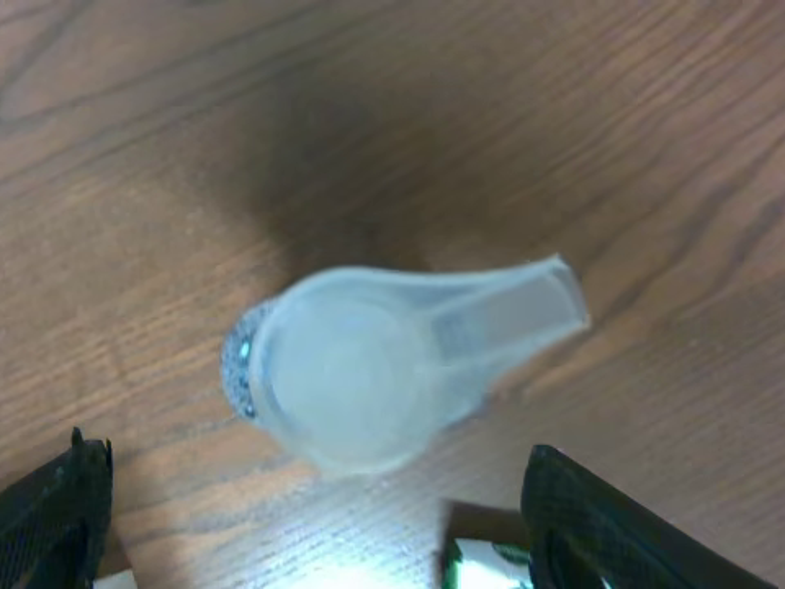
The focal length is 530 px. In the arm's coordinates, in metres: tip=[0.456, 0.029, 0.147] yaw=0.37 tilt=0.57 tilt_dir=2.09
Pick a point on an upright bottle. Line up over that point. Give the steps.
Upright bottle: pixel (370, 368)
Spot straight below the gripper: (348, 412)
Gap right in the picture ≈ 0.010 m
Gap up in the picture ≈ 0.022 m
Picture right, in the arm's axes = (cos(yaw), sin(yaw)) = (cos(0.37), sin(0.37)) = (0.932, 0.362)
Picture up, in the arm's axes = (-sin(yaw), cos(yaw)) = (-0.362, 0.932)
Move = gap right × picture right + gap up × picture up = 0.010 × (0.932, 0.362) + 0.022 × (-0.362, 0.932) = (0.001, 0.024) m
Goal = tip + move = (0.456, 0.029) + (0.001, 0.024) = (0.457, 0.053) m
Length of the move = √(0.001² + 0.024²) = 0.024 m
Lined up to begin with (within 0.02 m)? 0.024 ≥ 0.02, so no
